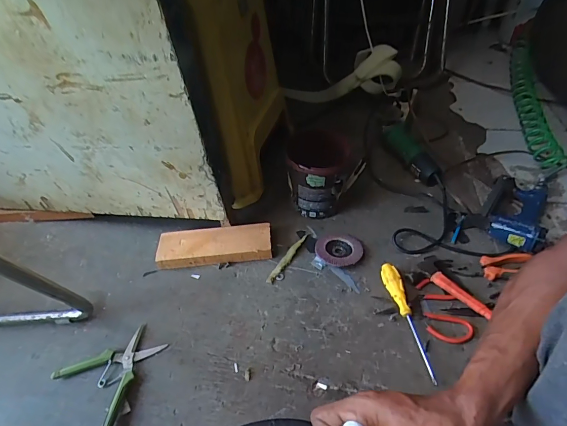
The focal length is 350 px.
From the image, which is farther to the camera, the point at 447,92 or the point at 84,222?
the point at 447,92

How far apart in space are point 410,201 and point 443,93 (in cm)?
60.4

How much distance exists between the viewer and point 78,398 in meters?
0.574

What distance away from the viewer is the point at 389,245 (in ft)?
2.490

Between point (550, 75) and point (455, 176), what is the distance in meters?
0.607

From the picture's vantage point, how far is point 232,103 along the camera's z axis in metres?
0.708

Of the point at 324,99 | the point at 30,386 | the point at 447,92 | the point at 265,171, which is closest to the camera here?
the point at 30,386

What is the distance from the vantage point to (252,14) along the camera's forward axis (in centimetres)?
67.2

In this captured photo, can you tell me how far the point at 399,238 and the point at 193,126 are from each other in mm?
482

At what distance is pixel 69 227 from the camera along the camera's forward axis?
0.836 meters

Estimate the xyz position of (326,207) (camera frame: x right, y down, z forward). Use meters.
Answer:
(0.097, -0.012, 0.796)

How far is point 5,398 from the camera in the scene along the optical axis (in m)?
0.583

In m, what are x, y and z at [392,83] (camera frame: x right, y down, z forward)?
(0.341, -0.406, 1.114)

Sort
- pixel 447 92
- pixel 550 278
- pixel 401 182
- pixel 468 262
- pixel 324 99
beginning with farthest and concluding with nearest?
pixel 447 92 > pixel 324 99 > pixel 401 182 > pixel 468 262 > pixel 550 278

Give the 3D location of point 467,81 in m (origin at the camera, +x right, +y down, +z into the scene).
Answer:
(0.663, -0.474, 1.281)

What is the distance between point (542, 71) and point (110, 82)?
1.289 metres

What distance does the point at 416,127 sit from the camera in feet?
3.315

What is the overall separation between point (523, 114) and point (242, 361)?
1.028 metres

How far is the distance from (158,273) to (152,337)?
141 millimetres

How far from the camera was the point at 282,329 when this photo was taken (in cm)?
63.9

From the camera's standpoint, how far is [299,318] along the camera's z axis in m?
0.652

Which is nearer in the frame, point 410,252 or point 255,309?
point 255,309

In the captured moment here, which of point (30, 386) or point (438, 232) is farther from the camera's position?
point (438, 232)
